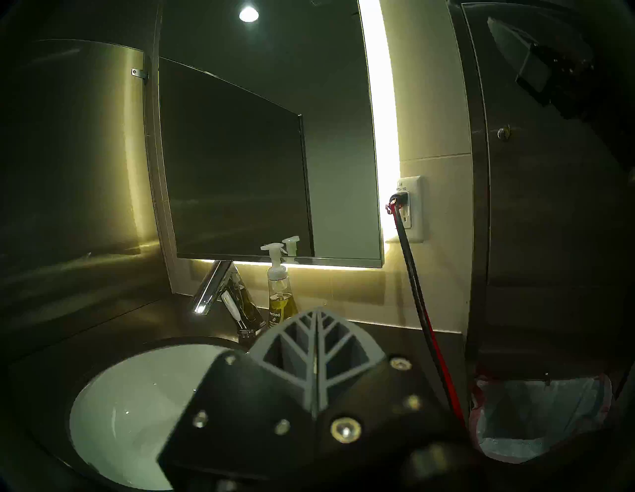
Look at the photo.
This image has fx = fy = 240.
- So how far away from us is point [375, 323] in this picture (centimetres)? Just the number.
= 52.2
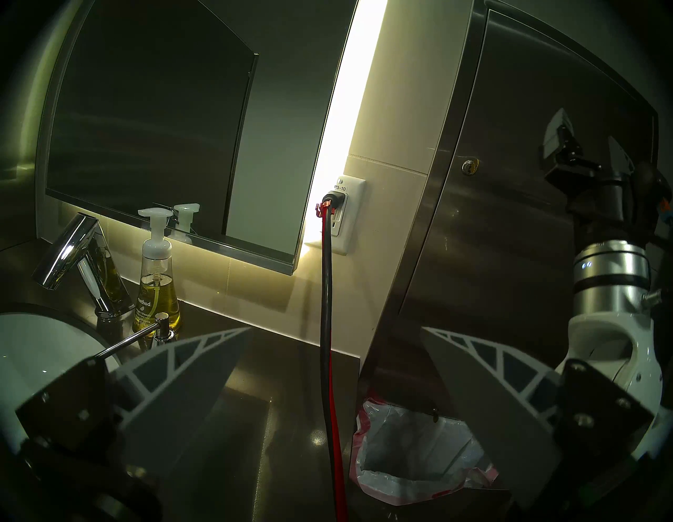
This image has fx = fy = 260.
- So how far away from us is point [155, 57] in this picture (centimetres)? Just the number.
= 31.3
